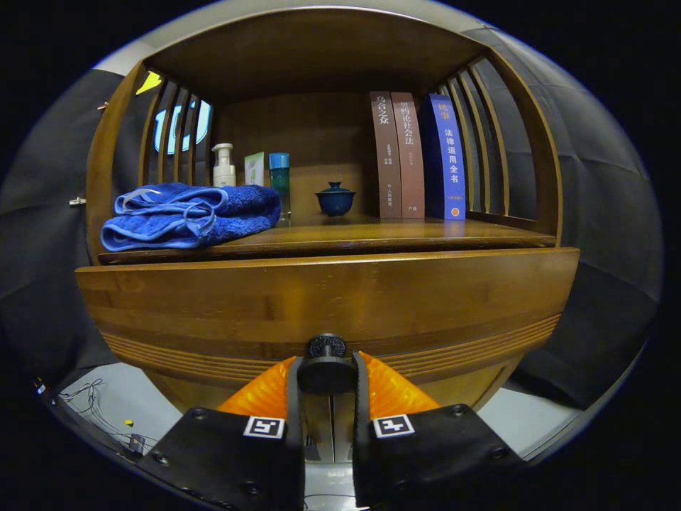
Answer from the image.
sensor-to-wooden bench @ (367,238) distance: 171 millimeters
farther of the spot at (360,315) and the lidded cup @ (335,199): the lidded cup @ (335,199)
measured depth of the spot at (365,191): 489 millimeters
